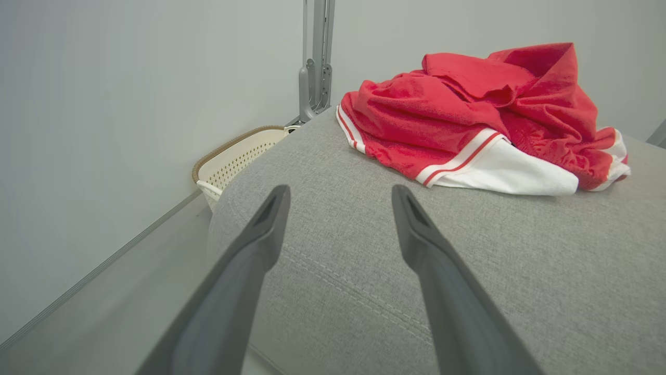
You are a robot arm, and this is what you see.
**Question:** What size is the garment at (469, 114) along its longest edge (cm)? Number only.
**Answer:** 26.1

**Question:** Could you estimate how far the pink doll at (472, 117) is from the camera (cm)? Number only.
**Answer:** no pink doll in this image

